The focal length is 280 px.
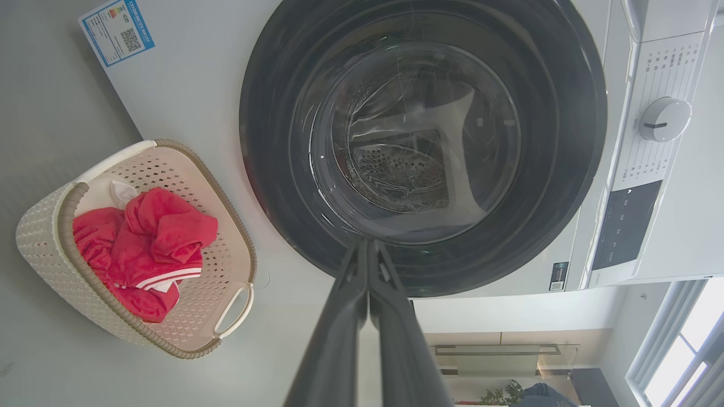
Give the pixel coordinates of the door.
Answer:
[271, 113]

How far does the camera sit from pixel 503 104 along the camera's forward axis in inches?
14.52

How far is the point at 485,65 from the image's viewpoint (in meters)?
0.351

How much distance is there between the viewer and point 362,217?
1.609 ft

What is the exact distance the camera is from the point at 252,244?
0.521m

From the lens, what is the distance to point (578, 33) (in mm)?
280

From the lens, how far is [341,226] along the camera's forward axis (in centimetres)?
48.1

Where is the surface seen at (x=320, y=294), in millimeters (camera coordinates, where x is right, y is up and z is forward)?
(-84, -156, 560)

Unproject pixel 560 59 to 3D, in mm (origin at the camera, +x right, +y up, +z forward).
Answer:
(222, 177, 300)

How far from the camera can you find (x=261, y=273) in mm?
555

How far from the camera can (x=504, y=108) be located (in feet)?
1.217
